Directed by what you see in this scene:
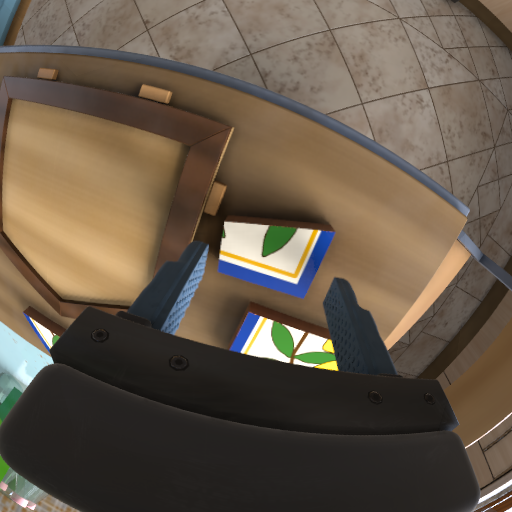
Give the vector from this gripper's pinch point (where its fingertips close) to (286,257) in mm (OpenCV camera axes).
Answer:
(11, -10, 5)

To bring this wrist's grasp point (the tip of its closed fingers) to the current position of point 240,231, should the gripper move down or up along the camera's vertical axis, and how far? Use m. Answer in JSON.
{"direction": "up", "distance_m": 0.025}

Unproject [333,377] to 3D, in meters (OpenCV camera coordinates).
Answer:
(0.020, 0.032, 0.063)

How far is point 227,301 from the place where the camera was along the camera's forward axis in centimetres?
18.9

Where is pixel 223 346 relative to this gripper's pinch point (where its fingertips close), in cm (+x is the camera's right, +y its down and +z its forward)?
(-3.4, 6.3, 5.6)

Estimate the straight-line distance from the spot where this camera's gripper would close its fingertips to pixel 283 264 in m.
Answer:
0.013

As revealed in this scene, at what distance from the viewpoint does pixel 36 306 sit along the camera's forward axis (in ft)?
0.702

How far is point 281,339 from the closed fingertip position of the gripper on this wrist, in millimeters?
60

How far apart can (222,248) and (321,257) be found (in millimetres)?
59

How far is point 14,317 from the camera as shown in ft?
0.752

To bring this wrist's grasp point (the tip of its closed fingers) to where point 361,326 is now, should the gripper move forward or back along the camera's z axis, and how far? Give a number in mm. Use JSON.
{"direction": "back", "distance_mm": 44}

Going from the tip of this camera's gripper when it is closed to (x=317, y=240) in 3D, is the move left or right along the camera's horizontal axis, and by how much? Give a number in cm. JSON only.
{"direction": "right", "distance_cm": 2.8}

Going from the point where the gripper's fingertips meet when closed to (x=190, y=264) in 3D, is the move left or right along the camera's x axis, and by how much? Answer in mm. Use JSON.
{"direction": "left", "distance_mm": 38}

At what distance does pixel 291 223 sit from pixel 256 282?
0.042 meters

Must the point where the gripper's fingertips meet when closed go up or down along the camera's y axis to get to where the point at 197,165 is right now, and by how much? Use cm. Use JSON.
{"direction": "up", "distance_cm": 6.1}

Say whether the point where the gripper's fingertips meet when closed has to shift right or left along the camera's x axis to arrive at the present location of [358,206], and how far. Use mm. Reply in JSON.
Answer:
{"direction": "right", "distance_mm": 56}

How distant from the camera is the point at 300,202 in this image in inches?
6.12

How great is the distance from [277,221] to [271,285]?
0.040 m

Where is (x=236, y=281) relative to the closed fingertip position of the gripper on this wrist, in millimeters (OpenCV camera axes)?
(-21, 6, 29)

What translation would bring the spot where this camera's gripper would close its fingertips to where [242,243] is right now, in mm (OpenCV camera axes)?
(-15, -18, 3)
